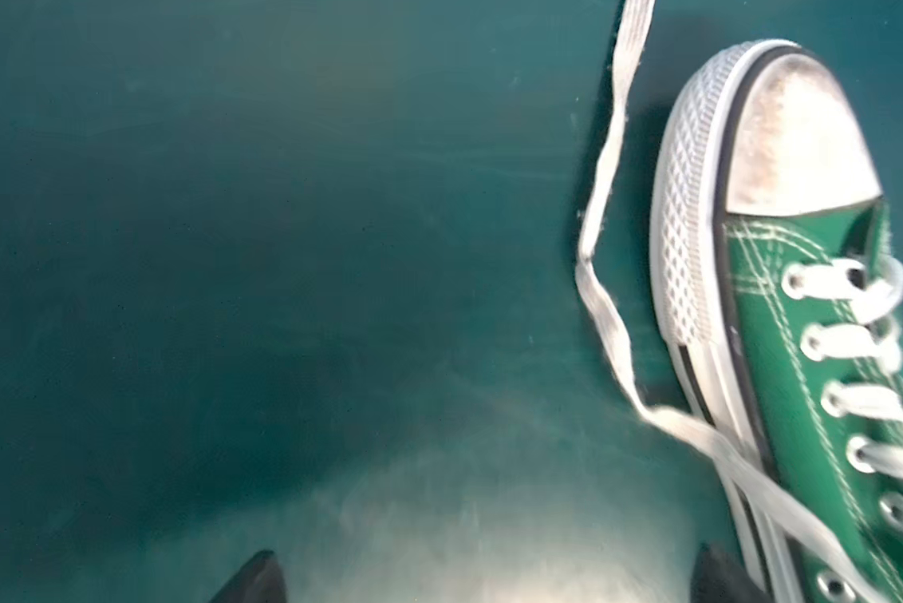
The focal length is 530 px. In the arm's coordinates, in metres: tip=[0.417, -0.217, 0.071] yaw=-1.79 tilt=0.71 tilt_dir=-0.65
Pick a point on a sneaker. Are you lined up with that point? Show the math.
Sneaker: pixel (774, 267)
Spot straight below the gripper: (407, 484)
Error right in the image ≈ 0.094 m
Error up in the image ≈ 0.055 m
Image right, in the arm's axes = (cos(yaw), sin(yaw)) = (cos(-1.79), sin(-1.79)) = (-0.217, -0.976)
Image up, in the arm's axes = (-sin(yaw), cos(yaw)) = (0.976, -0.217)
Move = error right · image right + error up · image up = 0.094 · (-0.217, -0.976) + 0.055 · (0.976, -0.217) = (0.033, -0.104) m
Target = tip + move = (0.417, -0.217) + (0.033, -0.104) = (0.450, -0.321) m
Length of the move = √(0.033² + (-0.104)²) = 0.109 m
Lined up (within 0.02 m)? 0.109 ≥ 0.02, so no
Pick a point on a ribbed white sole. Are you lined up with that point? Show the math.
Ribbed white sole: pixel (684, 208)
Spot straight below the gripper: (407, 484)
Error right in the image ≈ 0.078 m
Error up in the image ≈ 0.074 m
Image right, in the arm's axes = (cos(yaw), sin(yaw)) = (cos(-1.79), sin(-1.79)) = (-0.217, -0.976)
Image up, in the arm's axes = (-sin(yaw), cos(yaw)) = (0.976, -0.217)
Move = error right · image right + error up · image up = 0.078 · (-0.217, -0.976) + 0.074 · (0.976, -0.217) = (0.055, -0.092) m
Target = tip + move = (0.417, -0.217) + (0.055, -0.092) = (0.472, -0.309) m
Length of the move = √(0.055² + (-0.092)²) = 0.107 m
Lined up (within 0.02 m)? 0.107 ≥ 0.02, so no
